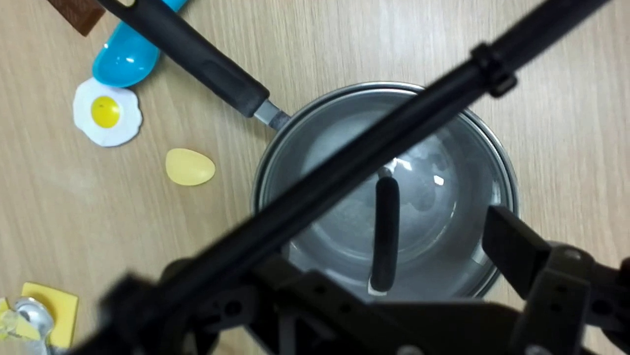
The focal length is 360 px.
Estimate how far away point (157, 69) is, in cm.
33.9
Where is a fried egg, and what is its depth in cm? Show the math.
Position in the image: (106, 113)
Endpoints: (72, 104), (139, 126)
Apparent span = √((139 - 72)² + (126 - 104)²) = 71 px
Actual span ≈ 6.9 cm
Depth = focal length × actual span / apparent span = 360 × 6.9 / 71 = 35.0 cm
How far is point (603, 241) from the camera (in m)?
0.320
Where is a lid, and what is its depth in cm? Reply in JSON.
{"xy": [423, 212], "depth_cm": 33.2}
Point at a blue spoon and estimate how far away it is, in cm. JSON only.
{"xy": [124, 58], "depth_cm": 32.3}
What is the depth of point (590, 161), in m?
0.310
